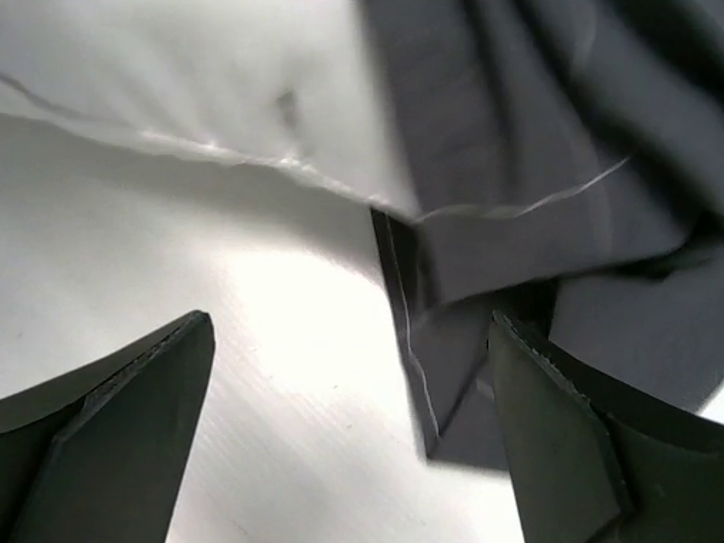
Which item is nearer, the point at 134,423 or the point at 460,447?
the point at 134,423

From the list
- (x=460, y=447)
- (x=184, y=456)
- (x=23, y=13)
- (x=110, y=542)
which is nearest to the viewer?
(x=110, y=542)

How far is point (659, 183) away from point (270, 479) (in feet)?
0.822

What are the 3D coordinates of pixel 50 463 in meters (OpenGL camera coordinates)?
(-0.042, -0.026, -0.077)

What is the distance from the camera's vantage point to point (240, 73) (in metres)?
0.235

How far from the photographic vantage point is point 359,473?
0.309 meters

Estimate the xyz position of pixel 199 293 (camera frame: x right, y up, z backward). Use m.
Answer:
(-0.093, -0.012, -0.322)

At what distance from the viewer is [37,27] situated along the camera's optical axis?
0.223m

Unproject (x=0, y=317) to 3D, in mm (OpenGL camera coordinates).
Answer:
(-205, -26, -318)

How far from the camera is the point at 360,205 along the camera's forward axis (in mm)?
330

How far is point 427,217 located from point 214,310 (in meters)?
0.136

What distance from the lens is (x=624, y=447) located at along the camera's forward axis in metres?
0.071

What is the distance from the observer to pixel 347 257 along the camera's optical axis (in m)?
0.325

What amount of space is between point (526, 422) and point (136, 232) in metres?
0.273

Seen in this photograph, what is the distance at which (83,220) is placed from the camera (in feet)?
1.073

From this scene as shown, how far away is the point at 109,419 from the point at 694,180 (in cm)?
26.1

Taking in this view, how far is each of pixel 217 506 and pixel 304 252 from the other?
148 mm

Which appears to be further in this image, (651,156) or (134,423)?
(651,156)

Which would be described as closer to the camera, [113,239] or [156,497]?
[156,497]

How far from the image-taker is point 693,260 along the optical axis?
273mm

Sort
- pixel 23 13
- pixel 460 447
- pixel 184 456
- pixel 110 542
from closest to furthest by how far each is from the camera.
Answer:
pixel 110 542
pixel 184 456
pixel 23 13
pixel 460 447

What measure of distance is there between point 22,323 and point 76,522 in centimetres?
27.9

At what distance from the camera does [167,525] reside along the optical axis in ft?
0.388
